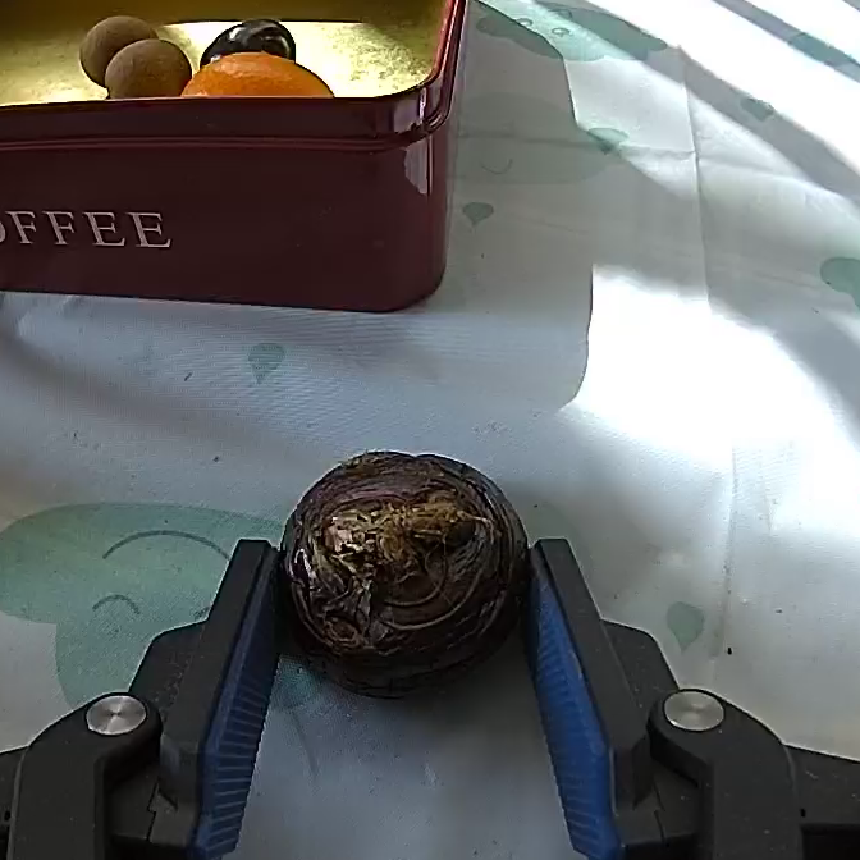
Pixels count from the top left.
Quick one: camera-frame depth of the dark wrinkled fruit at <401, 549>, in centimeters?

That's 10.7cm.

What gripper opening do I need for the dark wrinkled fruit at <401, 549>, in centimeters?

My estimate is 3.5cm.

